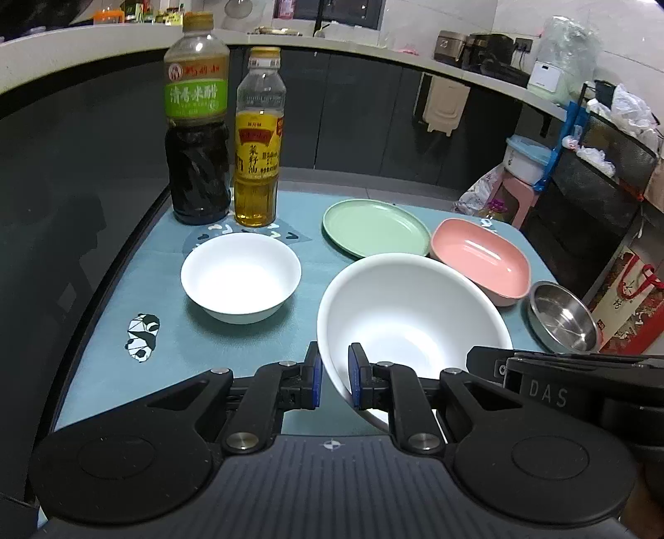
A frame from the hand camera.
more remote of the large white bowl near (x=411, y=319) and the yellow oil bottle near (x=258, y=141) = The yellow oil bottle
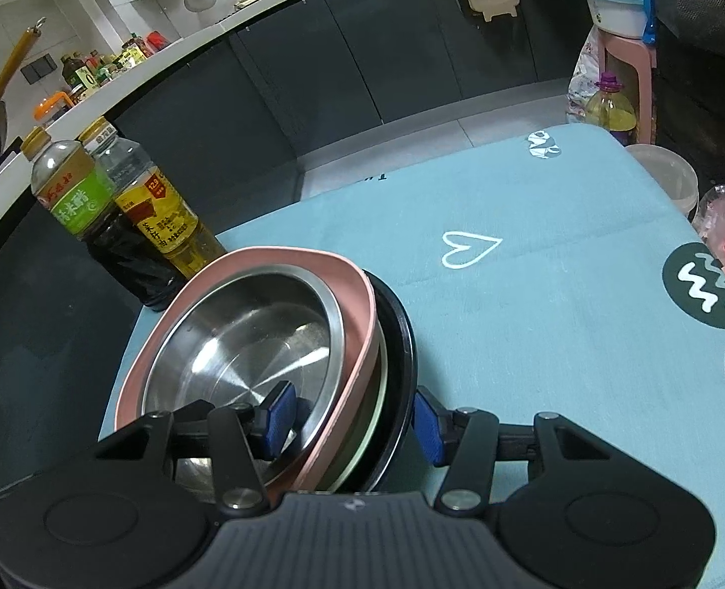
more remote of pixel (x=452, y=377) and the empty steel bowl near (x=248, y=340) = Pixel (x=452, y=377)
